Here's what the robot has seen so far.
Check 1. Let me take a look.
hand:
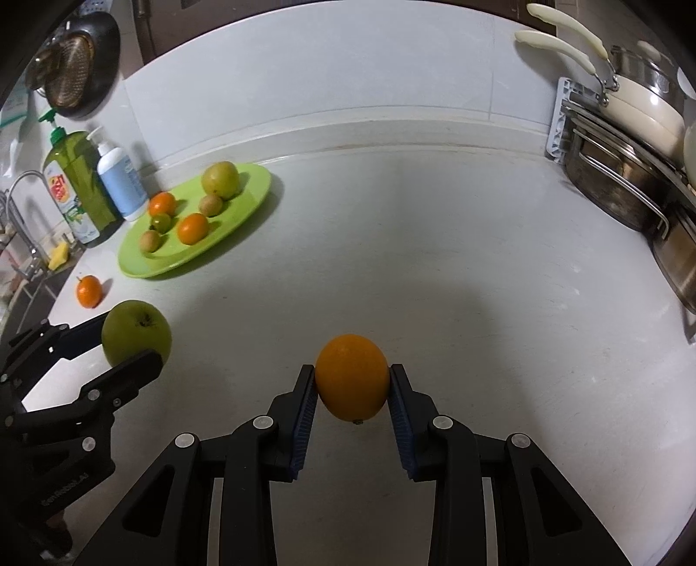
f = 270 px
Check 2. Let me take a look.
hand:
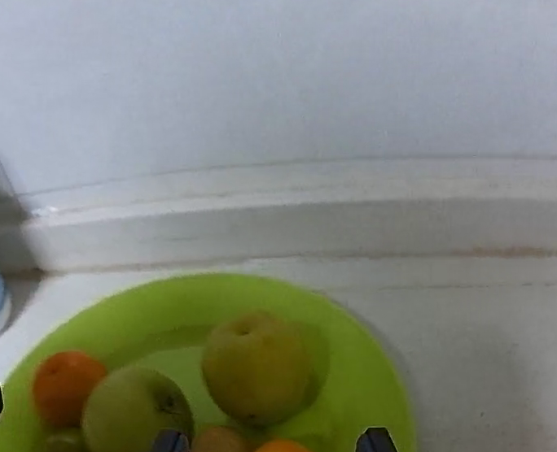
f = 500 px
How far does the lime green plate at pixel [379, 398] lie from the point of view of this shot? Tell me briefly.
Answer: Approximately 21.0cm.
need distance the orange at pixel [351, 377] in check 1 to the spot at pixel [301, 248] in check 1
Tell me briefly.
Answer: Roughly 15.3cm in a straight line.
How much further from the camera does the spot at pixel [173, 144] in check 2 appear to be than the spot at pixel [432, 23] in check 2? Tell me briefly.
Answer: Around 6.1cm deeper.
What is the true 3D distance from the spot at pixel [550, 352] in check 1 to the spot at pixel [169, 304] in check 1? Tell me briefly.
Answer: Estimated: 30.9cm.
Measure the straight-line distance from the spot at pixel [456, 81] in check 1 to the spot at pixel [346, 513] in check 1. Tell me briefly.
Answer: Roughly 49.7cm.
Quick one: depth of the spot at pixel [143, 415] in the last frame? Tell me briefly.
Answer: It's about 18.7cm away.
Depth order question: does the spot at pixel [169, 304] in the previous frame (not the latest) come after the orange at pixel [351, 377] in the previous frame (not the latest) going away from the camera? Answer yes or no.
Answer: yes
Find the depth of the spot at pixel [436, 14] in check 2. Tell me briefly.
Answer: It's about 23.8cm away.
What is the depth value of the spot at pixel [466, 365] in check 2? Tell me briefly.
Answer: Its depth is about 23.9cm.
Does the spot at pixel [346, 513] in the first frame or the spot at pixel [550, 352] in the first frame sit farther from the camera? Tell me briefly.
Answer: That would be the spot at pixel [550, 352] in the first frame.
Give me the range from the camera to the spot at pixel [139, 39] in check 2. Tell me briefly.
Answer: Around 26.2cm.
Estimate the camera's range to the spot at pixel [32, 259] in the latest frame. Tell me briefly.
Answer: 35.1cm.
